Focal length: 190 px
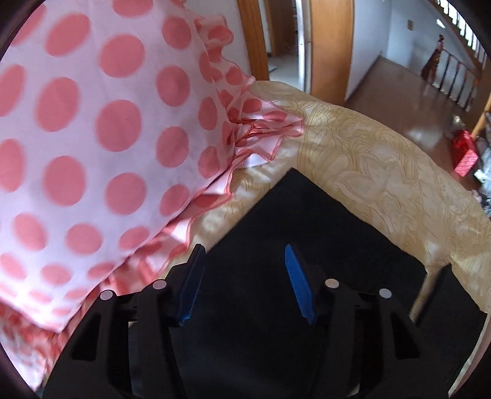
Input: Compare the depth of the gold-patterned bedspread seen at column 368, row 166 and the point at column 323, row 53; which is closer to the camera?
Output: The gold-patterned bedspread seen at column 368, row 166.
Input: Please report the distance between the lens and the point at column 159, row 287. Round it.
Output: 0.07 meters.
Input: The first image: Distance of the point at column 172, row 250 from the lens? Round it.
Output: 0.16 meters.
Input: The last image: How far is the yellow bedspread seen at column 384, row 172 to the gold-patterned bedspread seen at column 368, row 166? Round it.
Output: 0.02 meters.
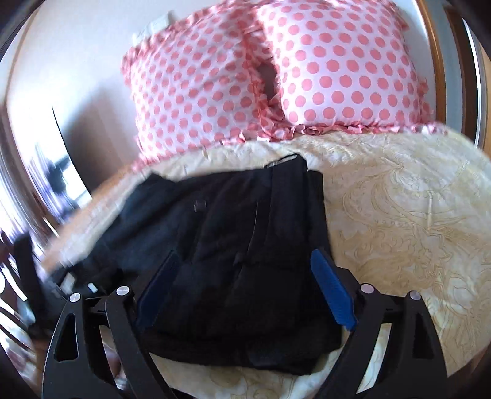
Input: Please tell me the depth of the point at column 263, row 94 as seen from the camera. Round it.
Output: 0.50 meters.
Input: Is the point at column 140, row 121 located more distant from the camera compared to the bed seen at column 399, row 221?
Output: Yes.
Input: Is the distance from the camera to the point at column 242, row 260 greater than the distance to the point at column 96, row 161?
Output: No.
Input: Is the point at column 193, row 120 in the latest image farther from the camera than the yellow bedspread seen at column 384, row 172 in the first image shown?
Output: Yes.
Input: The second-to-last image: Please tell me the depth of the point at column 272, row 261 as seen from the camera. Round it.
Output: 0.14 meters.
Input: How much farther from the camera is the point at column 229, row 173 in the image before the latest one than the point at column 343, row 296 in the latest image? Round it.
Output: 0.10 meters.
